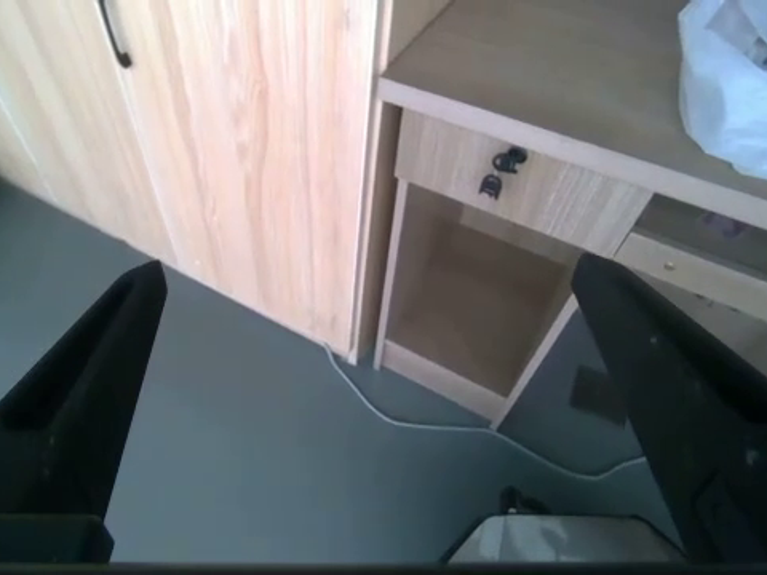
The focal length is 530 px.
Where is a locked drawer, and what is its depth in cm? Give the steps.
Pixel: (547, 194)
Edges: (399, 145), (631, 224)
Size in pixels = √((631 - 399)² + (224 - 145)²) = 245 px
True size ≈ 28.6 cm
Distance from the camera = focal length · true size / size in pixels = 530 · 28.6 / 245 = 61.9 cm
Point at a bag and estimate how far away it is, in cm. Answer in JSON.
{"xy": [753, 40], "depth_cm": 61.7}
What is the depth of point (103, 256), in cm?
130.8
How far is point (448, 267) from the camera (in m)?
1.162
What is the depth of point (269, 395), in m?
1.117
